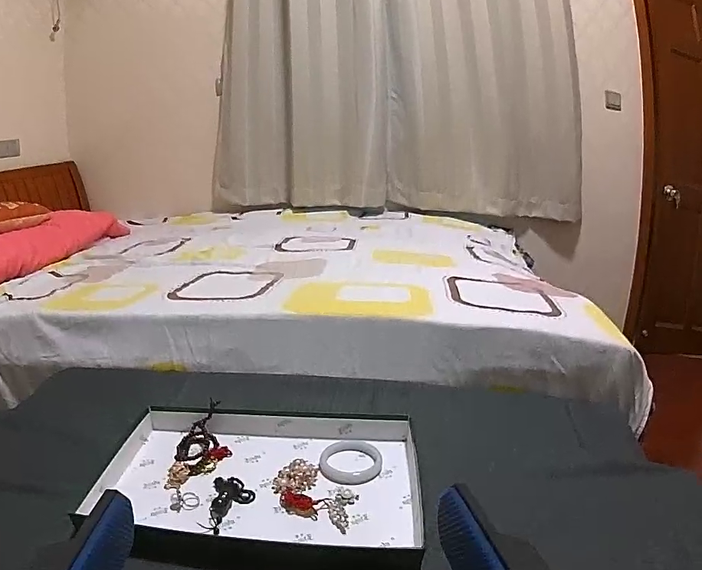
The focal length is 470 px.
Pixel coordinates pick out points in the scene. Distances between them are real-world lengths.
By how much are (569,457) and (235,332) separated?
0.546m

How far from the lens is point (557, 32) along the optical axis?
1761mm

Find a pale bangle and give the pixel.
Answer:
(351, 461)

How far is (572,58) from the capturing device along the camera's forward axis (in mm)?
1787

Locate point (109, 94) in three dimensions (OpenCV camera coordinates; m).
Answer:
(-1.196, -1.059, 2.095)

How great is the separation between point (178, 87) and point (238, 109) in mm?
380

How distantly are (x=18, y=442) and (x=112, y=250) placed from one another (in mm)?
1125

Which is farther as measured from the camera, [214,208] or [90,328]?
[214,208]

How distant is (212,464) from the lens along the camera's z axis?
47.0cm

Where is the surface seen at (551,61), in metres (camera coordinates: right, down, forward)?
(0.908, -1.025, 1.801)

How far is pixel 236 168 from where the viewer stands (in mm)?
2080

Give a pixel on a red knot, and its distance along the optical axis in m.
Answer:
(296, 498), 0.415 m

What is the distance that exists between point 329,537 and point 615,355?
0.564 m

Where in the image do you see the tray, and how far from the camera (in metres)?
[414, 496], 0.419 metres

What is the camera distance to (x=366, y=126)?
6.376 feet

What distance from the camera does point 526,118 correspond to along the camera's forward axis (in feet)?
6.160

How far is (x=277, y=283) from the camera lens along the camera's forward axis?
961 mm

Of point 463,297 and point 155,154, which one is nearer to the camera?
point 463,297

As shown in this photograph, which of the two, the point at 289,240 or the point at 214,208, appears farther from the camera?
the point at 214,208

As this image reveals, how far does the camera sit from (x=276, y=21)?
1898 mm
